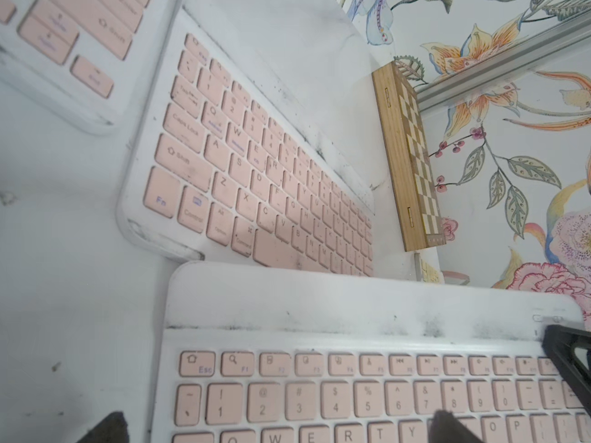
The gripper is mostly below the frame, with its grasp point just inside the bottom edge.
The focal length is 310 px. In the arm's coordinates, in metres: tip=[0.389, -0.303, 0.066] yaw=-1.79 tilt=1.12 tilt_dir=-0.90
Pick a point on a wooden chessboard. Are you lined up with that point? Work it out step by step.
Wooden chessboard: pixel (395, 94)
Where the gripper would land, going straight down: (211, 418)
Error right in the image ≈ 0.272 m
Error up in the image ≈ 0.336 m
Image right, in the arm's axes = (cos(yaw), sin(yaw)) = (cos(-1.79), sin(-1.79)) = (-0.217, -0.976)
Image up, in the arm's axes = (-sin(yaw), cos(yaw)) = (0.976, -0.217)
Move = error right × image right + error up × image up = 0.272 × (-0.217, -0.976) + 0.336 × (0.976, -0.217) = (0.269, -0.338) m
Target = tip + move = (0.389, -0.303) + (0.269, -0.338) = (0.658, -0.641) m
Distance to move = √(0.269² + (-0.338)²) = 0.432 m
Lined up (within 0.02 m)? 0.432 ≥ 0.02, so no
